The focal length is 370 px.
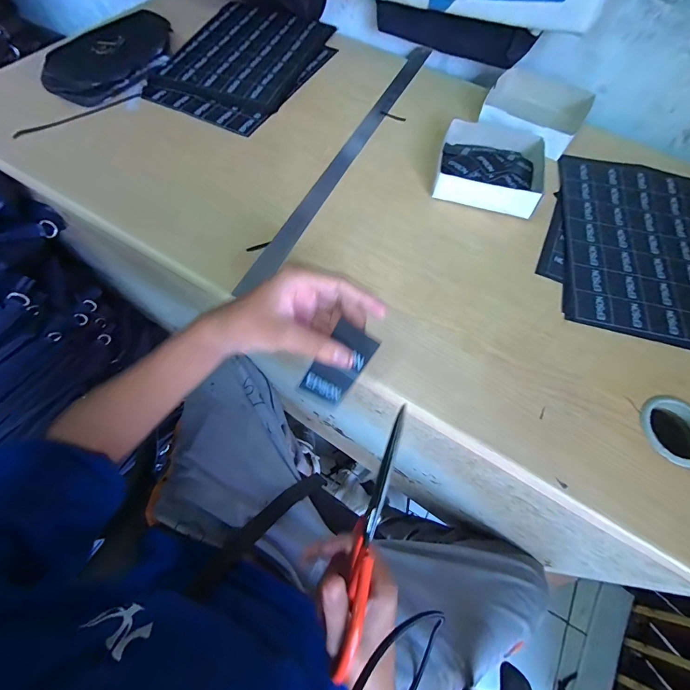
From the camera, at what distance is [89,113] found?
549mm

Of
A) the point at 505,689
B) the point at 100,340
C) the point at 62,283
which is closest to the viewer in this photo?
the point at 505,689

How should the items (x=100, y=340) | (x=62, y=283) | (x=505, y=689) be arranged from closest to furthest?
(x=505, y=689) < (x=62, y=283) < (x=100, y=340)

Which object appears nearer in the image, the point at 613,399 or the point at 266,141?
the point at 613,399

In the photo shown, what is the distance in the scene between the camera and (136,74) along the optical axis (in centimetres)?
56.5

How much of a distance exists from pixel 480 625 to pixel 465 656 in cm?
4.4

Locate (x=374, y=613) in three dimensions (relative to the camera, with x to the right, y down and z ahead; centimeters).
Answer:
(2.4, 21.3, 29.2)

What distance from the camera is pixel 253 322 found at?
293 mm

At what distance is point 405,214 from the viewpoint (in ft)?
1.543

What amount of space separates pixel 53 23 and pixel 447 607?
5.387 ft

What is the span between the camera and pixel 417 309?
0.408 metres

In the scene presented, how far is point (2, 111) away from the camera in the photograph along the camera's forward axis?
1.758 feet

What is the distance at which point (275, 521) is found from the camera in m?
0.509

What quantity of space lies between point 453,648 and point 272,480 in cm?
32.9

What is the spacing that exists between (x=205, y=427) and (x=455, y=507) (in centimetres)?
46.3

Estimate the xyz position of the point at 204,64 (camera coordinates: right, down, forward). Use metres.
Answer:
(-0.233, -0.466, 0.604)

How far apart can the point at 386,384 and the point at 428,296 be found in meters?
0.120

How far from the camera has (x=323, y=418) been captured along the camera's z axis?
775 millimetres

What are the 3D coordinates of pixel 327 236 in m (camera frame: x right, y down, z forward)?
(-0.021, -0.133, 0.445)

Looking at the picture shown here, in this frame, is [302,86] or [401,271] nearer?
[401,271]

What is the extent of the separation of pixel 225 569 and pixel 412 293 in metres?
0.395

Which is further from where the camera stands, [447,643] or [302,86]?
[302,86]

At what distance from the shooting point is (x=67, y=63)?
22.13 inches
